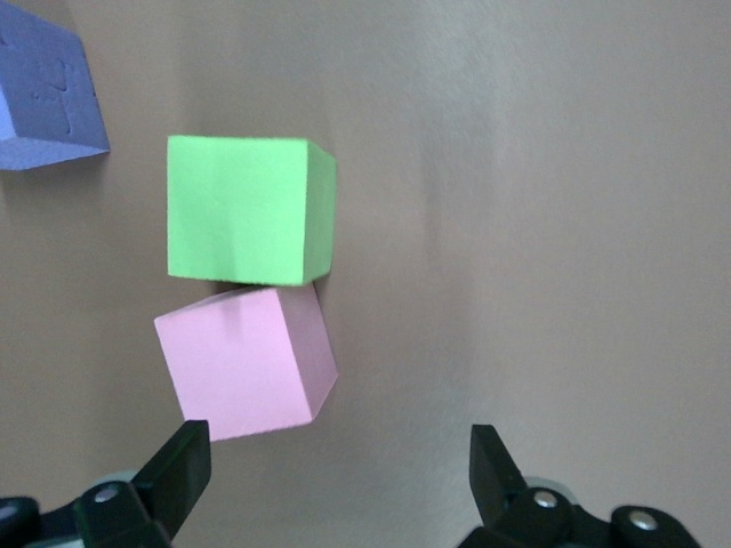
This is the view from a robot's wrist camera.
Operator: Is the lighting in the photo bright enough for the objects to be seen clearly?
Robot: Yes, the lighting is sufficient for the objects to be seen clearly.
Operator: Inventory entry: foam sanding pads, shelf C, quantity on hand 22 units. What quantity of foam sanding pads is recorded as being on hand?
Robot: 22 units
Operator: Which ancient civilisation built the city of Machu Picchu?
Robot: The Inca civilisation
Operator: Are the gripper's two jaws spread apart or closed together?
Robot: The two jaws are spread apart.
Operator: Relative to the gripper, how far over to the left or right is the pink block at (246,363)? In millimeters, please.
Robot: 45 millimetres left
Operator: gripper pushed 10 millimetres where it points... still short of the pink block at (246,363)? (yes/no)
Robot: yes
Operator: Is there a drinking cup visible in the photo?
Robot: No, there is no drinking cup visible in the photo.
